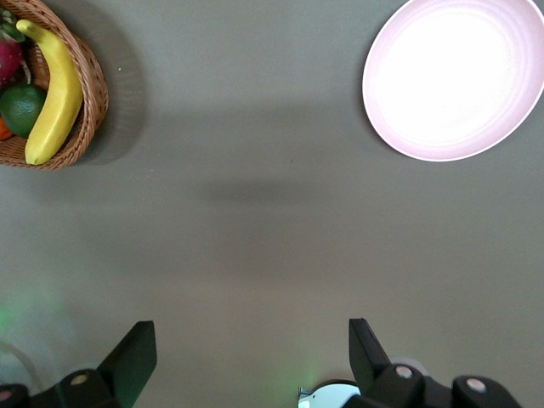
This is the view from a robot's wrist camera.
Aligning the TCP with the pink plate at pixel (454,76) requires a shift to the right.
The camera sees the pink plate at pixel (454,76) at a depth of 15.3 inches.
